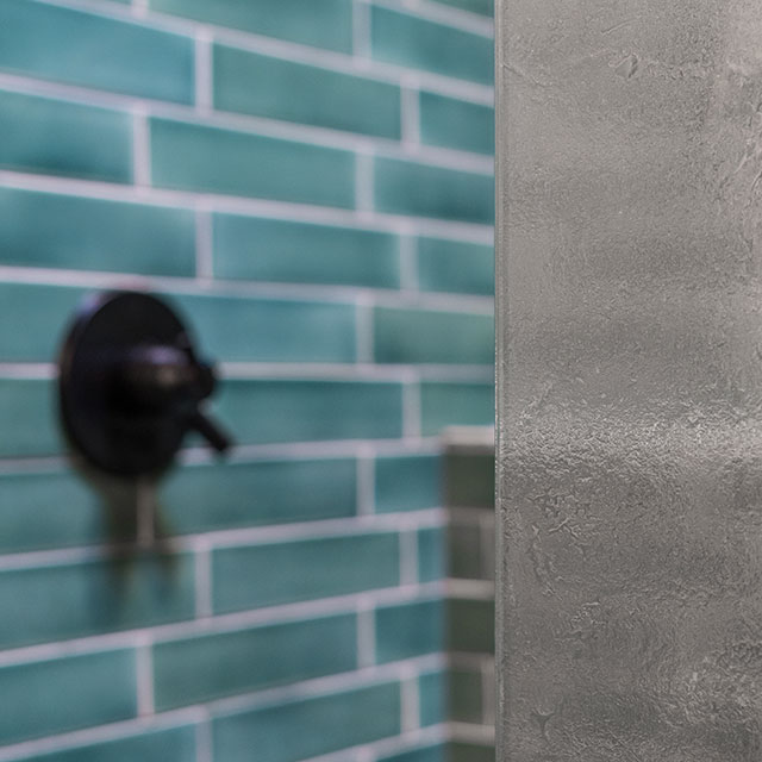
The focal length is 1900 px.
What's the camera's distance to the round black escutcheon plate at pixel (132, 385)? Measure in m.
1.70 m
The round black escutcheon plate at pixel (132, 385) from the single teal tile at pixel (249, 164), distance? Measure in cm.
27 cm
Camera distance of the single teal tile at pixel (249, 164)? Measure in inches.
72 in
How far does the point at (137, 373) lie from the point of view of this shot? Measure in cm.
170 cm
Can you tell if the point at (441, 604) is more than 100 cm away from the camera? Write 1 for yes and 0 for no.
1
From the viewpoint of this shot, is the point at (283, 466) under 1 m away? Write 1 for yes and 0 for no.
0
